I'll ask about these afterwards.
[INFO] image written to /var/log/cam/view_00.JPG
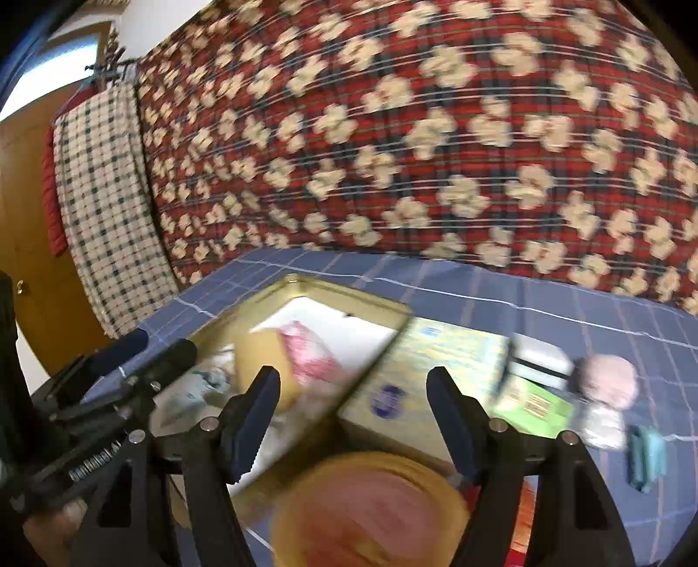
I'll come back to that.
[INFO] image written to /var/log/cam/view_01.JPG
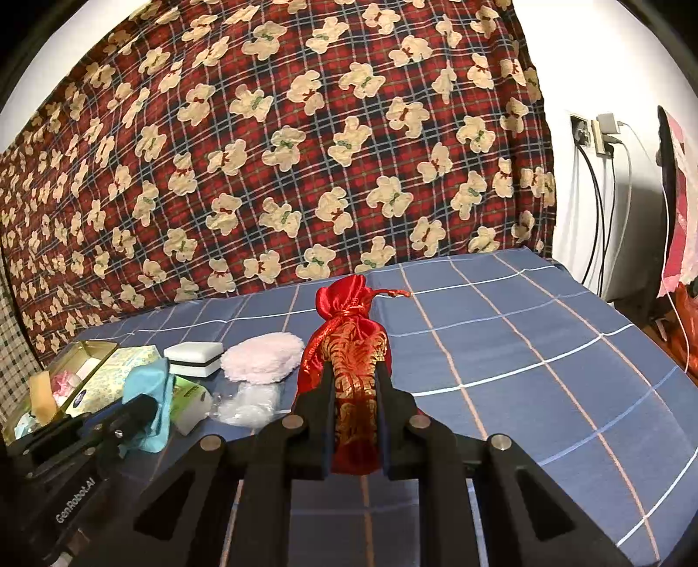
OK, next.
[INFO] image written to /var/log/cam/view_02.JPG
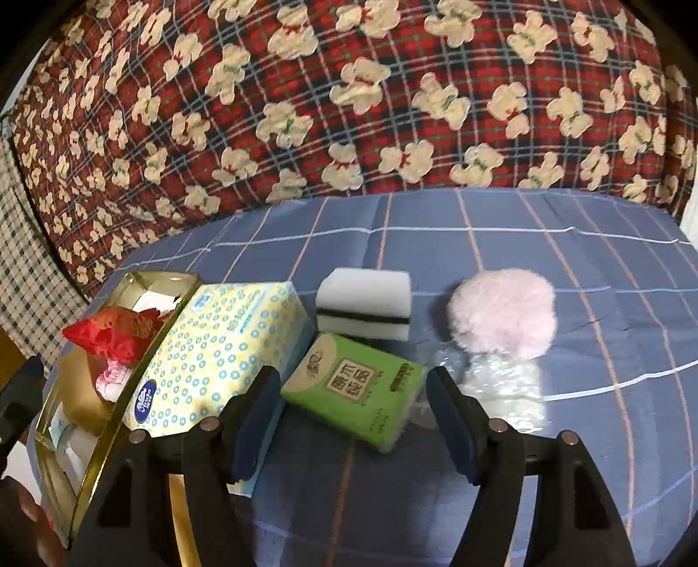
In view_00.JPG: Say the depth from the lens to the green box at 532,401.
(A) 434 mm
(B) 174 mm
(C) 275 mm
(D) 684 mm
(B) 174 mm
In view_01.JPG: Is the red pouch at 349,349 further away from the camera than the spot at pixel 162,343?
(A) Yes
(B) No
(B) No
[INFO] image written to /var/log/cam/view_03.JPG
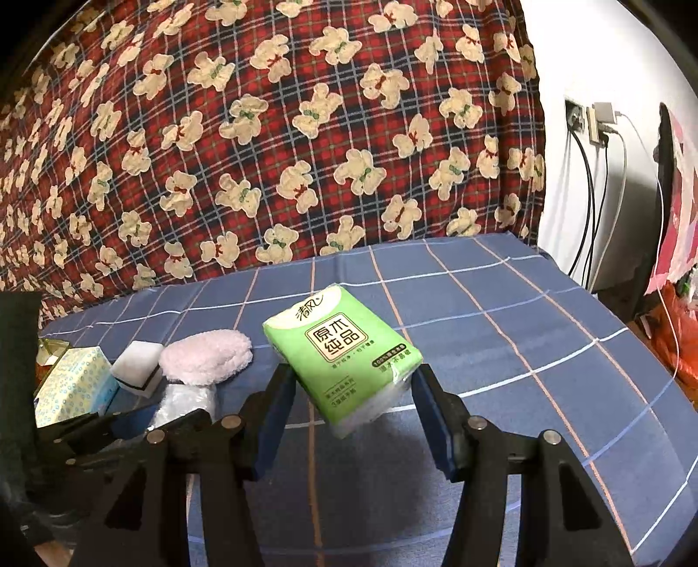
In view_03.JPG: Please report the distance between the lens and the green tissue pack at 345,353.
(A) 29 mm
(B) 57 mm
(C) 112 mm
(C) 112 mm
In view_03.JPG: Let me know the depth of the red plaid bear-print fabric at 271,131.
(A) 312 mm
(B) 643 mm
(A) 312 mm
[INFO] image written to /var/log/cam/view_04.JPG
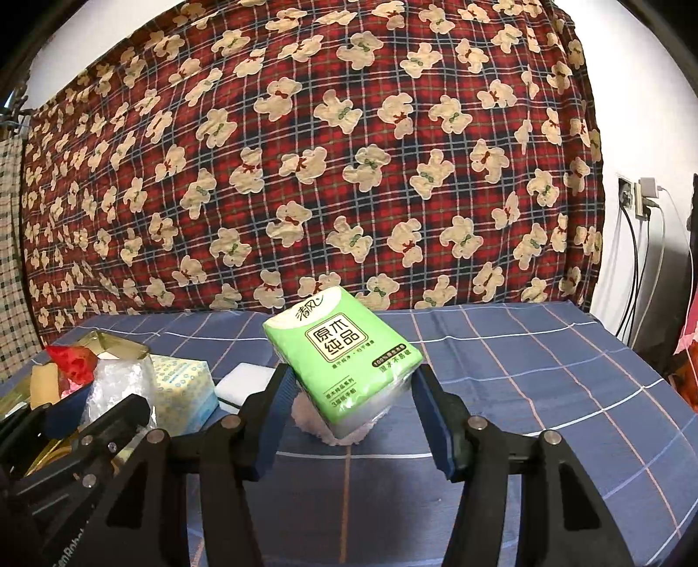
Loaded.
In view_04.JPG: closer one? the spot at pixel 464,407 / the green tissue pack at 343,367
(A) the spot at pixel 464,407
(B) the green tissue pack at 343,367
(A) the spot at pixel 464,407
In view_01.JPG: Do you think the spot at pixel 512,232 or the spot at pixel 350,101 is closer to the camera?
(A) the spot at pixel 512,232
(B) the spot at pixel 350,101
(B) the spot at pixel 350,101
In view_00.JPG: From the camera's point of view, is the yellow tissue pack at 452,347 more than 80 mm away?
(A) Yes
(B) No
(A) Yes
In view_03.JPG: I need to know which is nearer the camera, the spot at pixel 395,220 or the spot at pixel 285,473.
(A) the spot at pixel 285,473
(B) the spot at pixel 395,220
(A) the spot at pixel 285,473
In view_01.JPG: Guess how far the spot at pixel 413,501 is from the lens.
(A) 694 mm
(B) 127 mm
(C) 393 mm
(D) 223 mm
(B) 127 mm
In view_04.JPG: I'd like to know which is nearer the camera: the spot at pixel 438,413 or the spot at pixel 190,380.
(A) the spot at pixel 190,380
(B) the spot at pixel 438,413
(B) the spot at pixel 438,413
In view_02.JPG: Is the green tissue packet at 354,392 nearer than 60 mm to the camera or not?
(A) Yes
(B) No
(B) No
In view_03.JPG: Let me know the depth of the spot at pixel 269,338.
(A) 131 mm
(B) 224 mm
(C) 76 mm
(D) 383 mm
(A) 131 mm
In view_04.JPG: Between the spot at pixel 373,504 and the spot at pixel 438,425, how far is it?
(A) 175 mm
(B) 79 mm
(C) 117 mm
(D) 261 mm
(C) 117 mm
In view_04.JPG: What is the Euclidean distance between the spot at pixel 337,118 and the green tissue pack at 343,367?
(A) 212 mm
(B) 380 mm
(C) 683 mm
(B) 380 mm
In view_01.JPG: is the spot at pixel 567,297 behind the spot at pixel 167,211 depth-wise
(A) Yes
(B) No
(B) No
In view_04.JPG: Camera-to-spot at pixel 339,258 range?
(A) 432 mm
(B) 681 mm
(A) 432 mm
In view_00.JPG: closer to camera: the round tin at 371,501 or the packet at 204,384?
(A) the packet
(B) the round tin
(B) the round tin
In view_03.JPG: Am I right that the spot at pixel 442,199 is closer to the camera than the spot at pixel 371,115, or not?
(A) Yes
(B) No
(B) No
